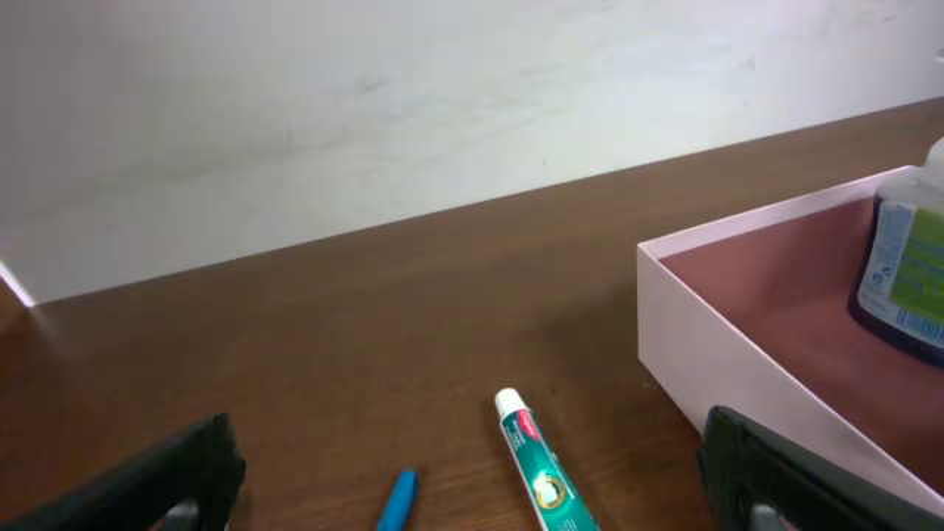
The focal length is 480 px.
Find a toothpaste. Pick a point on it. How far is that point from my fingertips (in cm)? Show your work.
Where the fingertips would meet: pixel (468, 436), depth ≈ 9.5 cm
Toothpaste: pixel (539, 472), depth ≈ 25.1 cm
Ahead = object depth − fingertip depth = 25.1 − 9.5 = 15.6 cm
Right of the fingertips ≈ 3.5 cm
Down from the fingertips ≈ 7.5 cm
Distance = √(ahead² + right² + down²) = √(15.6² + 3.5² + 7.5²) = 17.7 cm
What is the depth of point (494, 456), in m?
0.288
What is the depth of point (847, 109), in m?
0.619
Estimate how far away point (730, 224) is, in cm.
29.0
